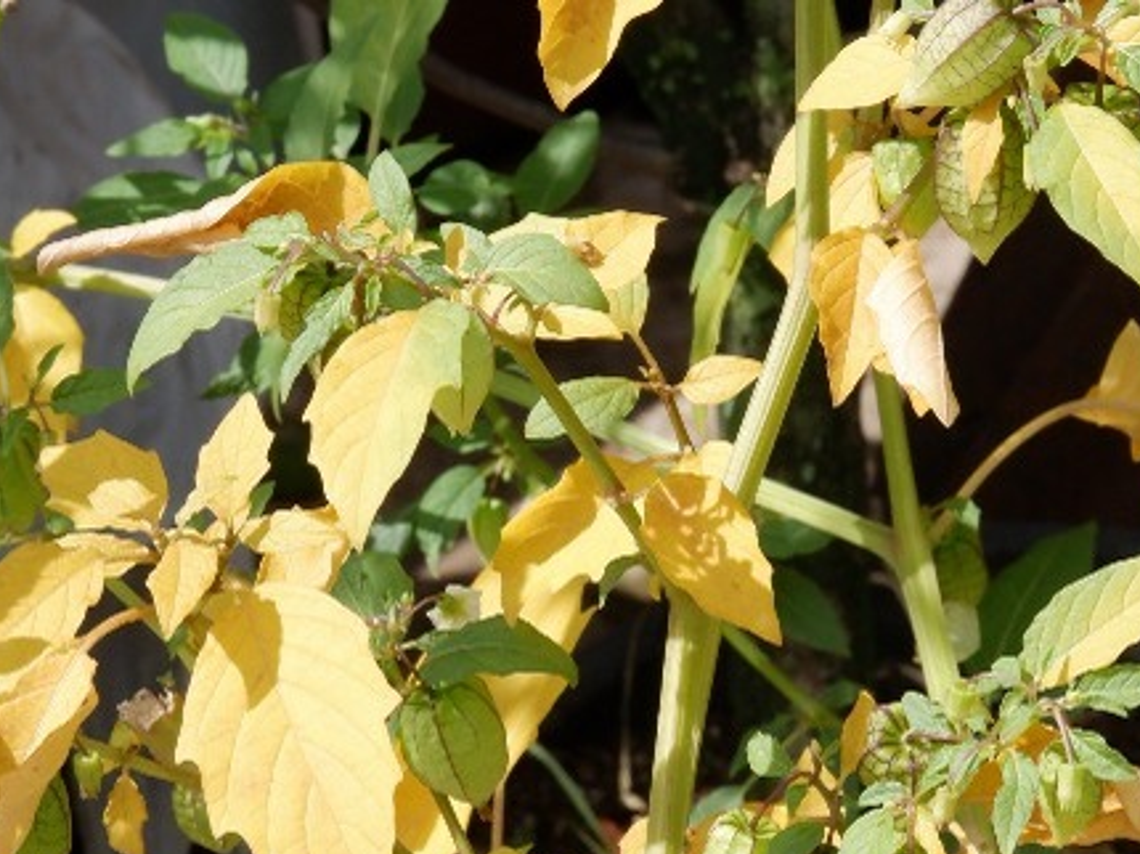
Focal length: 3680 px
Query: Width across the green fruit at column 984, row 200, please. No need to be exact.
Result: Around 17 mm.
Query: Please work out how wide the green stem at column 913, row 545 is. No need to be exact.
Result: Around 8 mm.
Query: real length of the green fruit at column 984, row 200? No need to be exact.
Result: Around 26 mm.
Query: How far away does the green fruit at column 984, row 200 sit from the point where this was shot? No need to be exact.
Result: Around 665 mm.
Query: Compute the depth of the sunlit leaf at column 298, row 743 in camera coordinates. No need to be exact.
Result: Around 659 mm.
